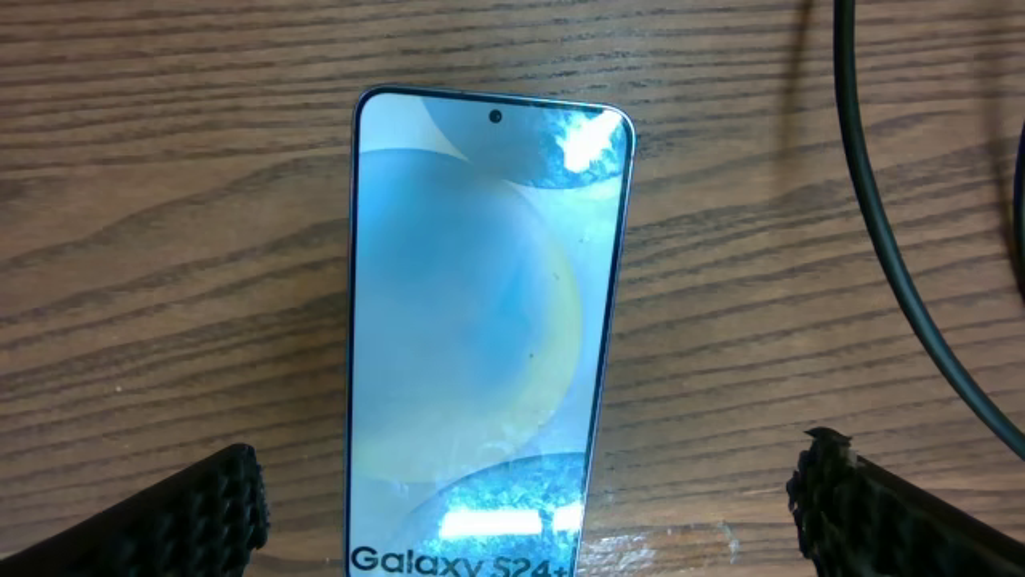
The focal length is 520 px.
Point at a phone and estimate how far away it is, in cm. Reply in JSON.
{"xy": [492, 173], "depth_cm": 14.0}
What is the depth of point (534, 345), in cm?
15.1
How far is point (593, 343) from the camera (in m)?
0.151
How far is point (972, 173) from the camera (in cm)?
15.3
